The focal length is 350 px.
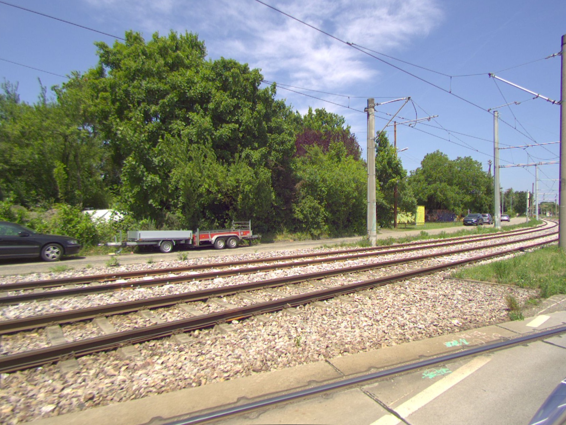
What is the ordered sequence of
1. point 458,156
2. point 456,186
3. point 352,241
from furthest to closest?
1. point 458,156
2. point 456,186
3. point 352,241

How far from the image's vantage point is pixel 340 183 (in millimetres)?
24253

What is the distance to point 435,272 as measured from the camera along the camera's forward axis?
30.7 ft

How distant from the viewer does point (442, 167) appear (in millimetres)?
64303

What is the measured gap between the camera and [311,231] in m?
24.0

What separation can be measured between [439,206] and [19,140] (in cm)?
7044

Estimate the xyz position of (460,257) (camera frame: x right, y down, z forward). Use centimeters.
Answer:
(664, 161, 1302)

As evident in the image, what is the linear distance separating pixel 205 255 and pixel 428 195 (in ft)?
195

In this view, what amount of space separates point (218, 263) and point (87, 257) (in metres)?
6.40

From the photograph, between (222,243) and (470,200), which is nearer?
(222,243)

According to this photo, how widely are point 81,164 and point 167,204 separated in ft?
18.2

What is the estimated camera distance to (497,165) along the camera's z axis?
32.7 m

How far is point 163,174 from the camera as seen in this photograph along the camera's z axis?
20.7m

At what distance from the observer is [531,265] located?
8531mm

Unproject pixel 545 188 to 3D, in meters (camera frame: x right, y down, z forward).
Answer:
(47.33, -4.18, 62.21)

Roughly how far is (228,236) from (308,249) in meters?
4.10

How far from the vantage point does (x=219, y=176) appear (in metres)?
16.4

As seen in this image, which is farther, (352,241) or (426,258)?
(352,241)

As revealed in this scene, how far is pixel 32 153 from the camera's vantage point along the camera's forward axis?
1630 cm

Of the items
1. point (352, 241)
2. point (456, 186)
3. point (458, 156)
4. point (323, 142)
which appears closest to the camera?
point (352, 241)

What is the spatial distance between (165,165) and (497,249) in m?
16.4

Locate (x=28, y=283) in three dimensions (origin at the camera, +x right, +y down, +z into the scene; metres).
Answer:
(-5.60, 1.51, 7.87)

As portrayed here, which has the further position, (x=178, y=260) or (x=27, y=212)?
(x=27, y=212)
